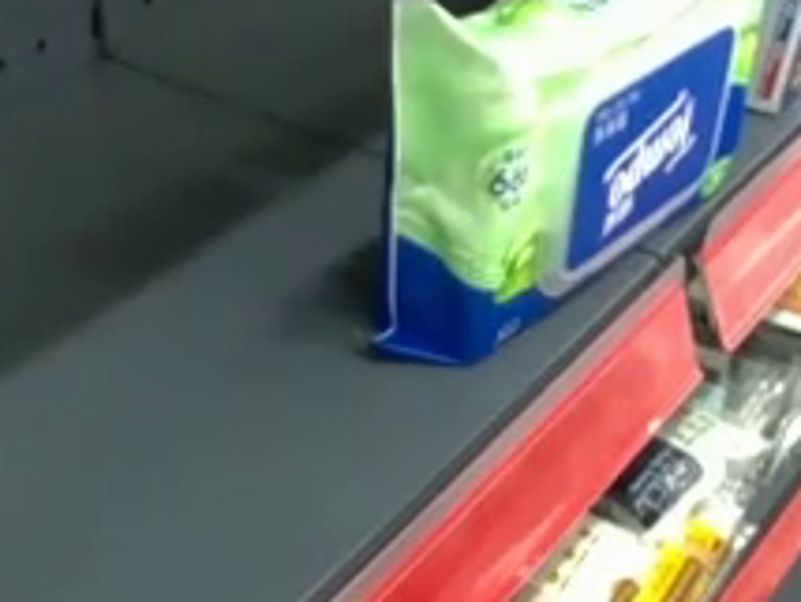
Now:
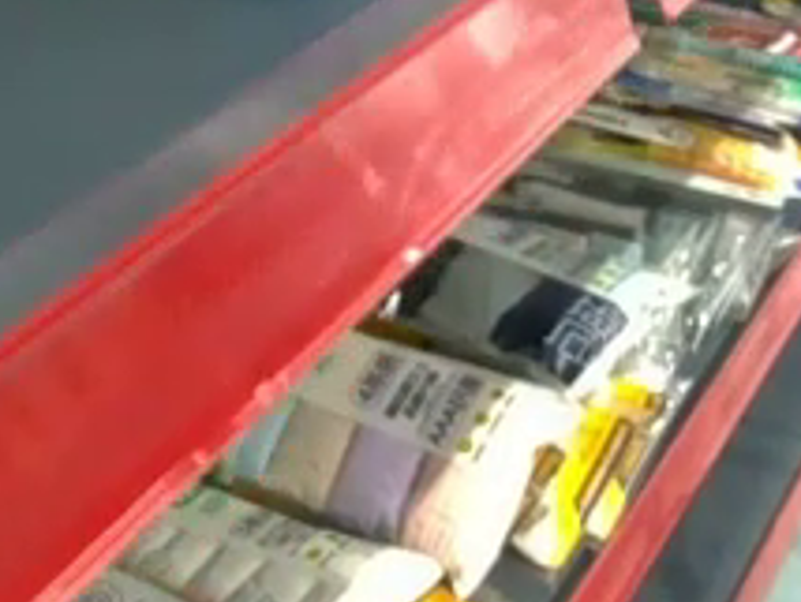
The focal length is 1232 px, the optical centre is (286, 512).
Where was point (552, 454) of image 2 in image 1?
[628, 587]
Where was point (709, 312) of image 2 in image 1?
[782, 452]
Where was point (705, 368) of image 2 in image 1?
[773, 506]
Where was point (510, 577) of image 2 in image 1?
out of view
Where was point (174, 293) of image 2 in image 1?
out of view
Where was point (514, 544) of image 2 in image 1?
out of view
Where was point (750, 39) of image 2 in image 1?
out of view
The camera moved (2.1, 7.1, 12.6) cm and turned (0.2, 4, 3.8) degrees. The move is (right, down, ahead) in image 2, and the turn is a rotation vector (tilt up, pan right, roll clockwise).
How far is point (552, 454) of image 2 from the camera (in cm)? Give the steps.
In image 1: (628, 587)
Lens distortion: small
Corrected for the turn = (628, 587) rotated by (-0.2, -4, -3.8) degrees = (541, 570)
Parallax in y = 570 − 454 = 116 px
Pixels from centre = 570 − 512 = 58 px
Depth = (focal length × move down − pixels from centre × move ahead) ÷ parallax = (1232 × 7.1 − 58 × 12.6) ÷ 116 = (8747.2 − 730.8) ÷ 116 = 8016.4 ÷ 116 = 69.1 cm
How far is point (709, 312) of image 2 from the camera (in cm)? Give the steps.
In image 1: (782, 452)
Lens distortion: small
Corrected for the turn = (782, 452) rotated by (-0.2, -4, -3.8) degrees = (680, 429)
Parallax in y = 429 − 312 = 117 px
Pixels from centre = 429 − 512 = -83 px
Depth = (focal length × move down − pixels from centre × move ahead) ÷ parallax = (1232 × 7.1 − (-83) × 12.6) ÷ 117 = (8747.2 − (-1045.8)) ÷ 117 = 9793 ÷ 117 = 83.7 cm
